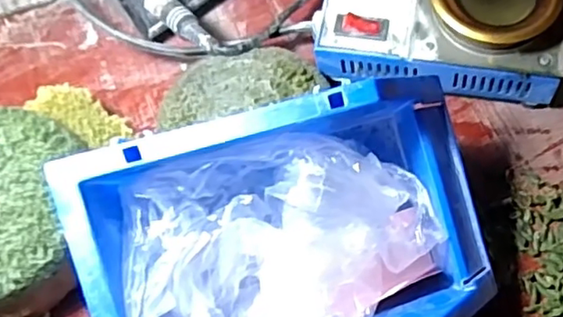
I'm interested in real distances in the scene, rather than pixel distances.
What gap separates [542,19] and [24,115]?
11.27 inches

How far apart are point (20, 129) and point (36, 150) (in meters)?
0.016

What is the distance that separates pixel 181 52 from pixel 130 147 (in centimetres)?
14.9

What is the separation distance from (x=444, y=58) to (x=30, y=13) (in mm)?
291

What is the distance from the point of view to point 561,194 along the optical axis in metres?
0.336

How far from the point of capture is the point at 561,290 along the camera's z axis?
1.024 feet

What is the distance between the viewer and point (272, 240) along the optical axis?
0.295m

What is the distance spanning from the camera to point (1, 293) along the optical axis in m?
0.325

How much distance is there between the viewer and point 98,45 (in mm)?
445

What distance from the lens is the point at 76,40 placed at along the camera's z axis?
450 millimetres

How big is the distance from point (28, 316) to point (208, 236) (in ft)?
0.402

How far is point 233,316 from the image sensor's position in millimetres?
319

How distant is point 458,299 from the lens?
27.5 cm

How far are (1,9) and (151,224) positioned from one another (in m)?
0.260

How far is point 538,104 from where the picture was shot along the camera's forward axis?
0.355 metres

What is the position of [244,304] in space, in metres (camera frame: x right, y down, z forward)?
(-0.017, 0.078, 0.323)

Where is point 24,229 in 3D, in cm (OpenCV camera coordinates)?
(-12.0, 3.6, 32.8)

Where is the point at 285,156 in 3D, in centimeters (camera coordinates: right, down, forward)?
(0.4, 0.0, 28.2)
